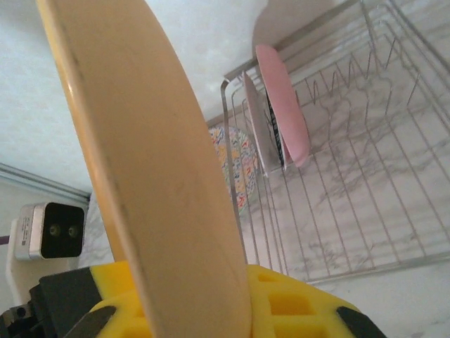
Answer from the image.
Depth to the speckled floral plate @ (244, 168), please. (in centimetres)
I'd estimate 55.9 cm.
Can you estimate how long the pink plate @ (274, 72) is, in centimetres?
I'd guess 17.1 cm.
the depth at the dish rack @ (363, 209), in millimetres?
416 mm from the camera.
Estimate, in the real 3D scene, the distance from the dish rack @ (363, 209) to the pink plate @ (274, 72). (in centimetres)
About 24.3 cm apart.
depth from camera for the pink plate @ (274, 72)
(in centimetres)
35.1 cm.
